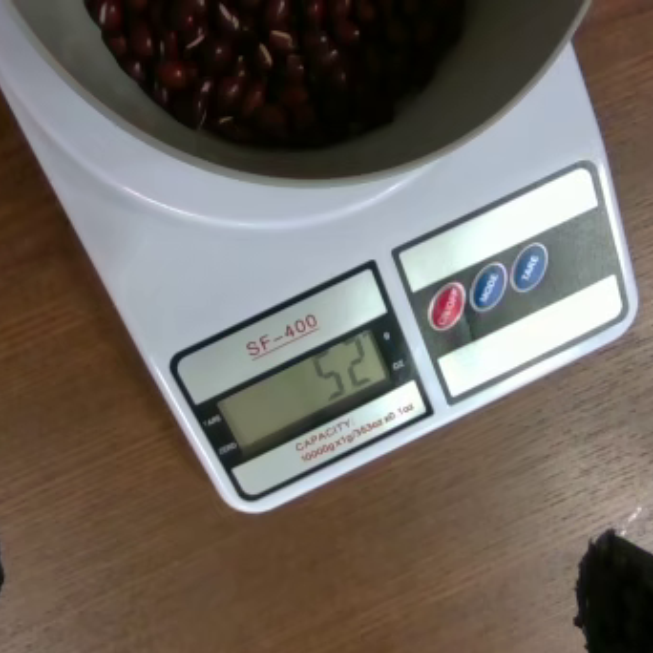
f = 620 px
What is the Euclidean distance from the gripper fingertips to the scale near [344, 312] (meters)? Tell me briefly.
Something like 0.104 m.

